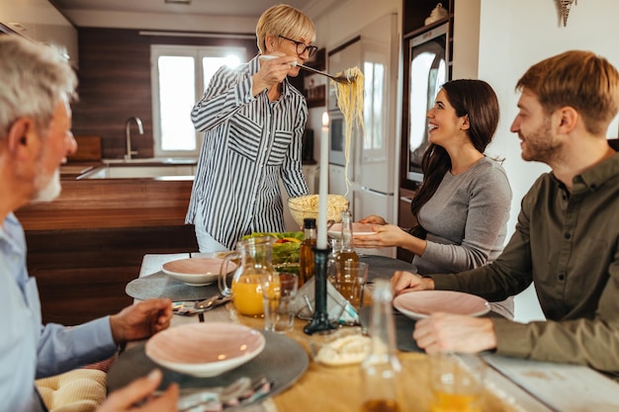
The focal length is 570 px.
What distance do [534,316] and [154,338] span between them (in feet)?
8.52

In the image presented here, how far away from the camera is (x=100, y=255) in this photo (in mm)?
3320

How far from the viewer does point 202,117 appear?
88.7 inches

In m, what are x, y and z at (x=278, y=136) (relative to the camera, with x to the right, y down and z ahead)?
(-0.14, -0.30, 2.50)

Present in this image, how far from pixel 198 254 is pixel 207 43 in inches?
227

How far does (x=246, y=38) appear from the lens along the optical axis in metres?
7.39

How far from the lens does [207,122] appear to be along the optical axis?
2.26m

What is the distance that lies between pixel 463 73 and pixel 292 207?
1.67 m

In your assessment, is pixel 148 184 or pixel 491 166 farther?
pixel 148 184

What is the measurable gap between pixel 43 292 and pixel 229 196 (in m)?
1.58

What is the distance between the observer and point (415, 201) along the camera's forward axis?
95.7 inches

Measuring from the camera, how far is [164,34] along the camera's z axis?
7.22m

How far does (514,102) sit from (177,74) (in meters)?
5.23

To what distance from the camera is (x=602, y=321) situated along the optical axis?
3.88ft

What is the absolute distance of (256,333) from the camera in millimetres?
1132

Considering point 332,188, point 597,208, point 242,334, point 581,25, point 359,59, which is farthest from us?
point 332,188

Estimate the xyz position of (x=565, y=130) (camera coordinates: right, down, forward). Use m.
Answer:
(0.63, -0.19, 1.40)

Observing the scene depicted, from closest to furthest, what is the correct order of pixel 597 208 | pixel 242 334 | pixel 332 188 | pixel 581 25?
pixel 242 334
pixel 597 208
pixel 581 25
pixel 332 188

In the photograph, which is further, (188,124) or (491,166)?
(188,124)

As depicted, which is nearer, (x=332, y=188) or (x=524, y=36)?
(x=524, y=36)

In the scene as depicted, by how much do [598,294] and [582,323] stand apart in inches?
9.7

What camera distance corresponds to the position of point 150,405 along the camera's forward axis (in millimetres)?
846

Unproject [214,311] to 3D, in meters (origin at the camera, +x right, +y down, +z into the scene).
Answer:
(-0.24, 0.27, 1.45)
